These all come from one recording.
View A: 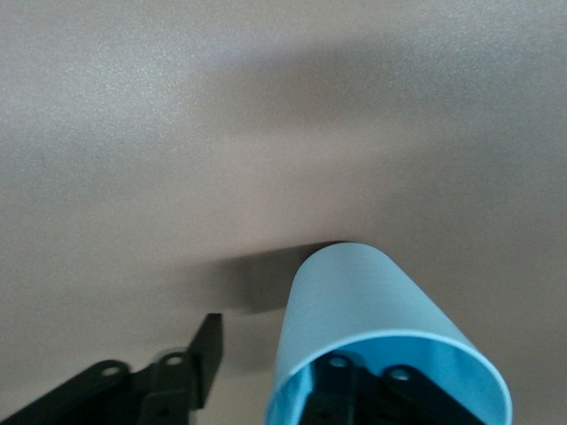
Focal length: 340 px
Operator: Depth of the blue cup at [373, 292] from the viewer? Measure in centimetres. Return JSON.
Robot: {"answer_cm": 11.7}
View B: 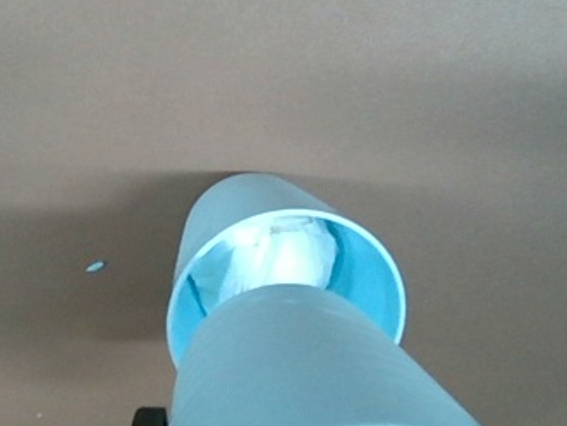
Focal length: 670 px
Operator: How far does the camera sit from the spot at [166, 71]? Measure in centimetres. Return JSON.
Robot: {"answer_cm": 25.9}
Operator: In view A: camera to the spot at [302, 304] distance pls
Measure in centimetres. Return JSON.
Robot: {"answer_cm": 13.0}
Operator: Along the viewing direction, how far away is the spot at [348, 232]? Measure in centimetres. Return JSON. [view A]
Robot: {"answer_cm": 17.5}
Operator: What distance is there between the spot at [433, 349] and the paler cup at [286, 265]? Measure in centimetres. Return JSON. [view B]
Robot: {"answer_cm": 10.9}
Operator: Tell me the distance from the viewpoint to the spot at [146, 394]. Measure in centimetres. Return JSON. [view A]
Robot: {"answer_cm": 9.8}
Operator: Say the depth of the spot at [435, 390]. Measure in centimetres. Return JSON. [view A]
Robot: {"answer_cm": 10.1}
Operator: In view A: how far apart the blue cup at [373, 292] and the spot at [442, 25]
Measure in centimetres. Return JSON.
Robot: {"answer_cm": 11.6}
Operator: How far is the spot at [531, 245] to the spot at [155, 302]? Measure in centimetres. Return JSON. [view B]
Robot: {"answer_cm": 17.3}
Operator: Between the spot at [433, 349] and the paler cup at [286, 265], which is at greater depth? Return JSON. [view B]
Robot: {"answer": "spot at [433, 349]"}
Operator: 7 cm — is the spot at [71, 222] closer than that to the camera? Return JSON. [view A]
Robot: {"answer": false}
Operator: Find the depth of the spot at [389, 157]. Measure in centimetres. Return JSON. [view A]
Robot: {"answer_cm": 16.2}
